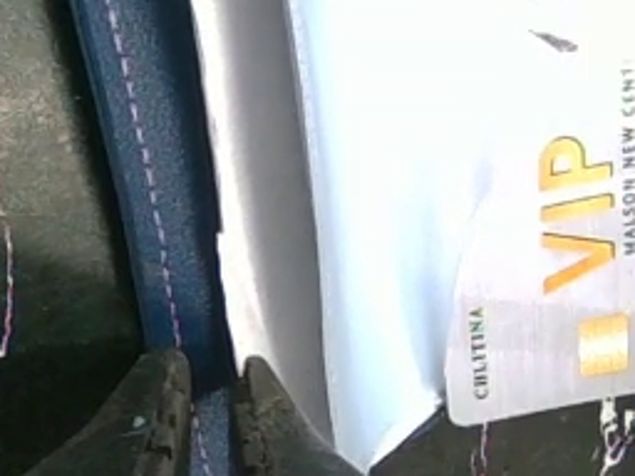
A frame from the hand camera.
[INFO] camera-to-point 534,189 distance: 0.170 m.
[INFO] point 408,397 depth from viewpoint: 0.170 m.
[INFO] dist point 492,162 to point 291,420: 0.066 m.
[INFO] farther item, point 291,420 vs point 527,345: Point 527,345.
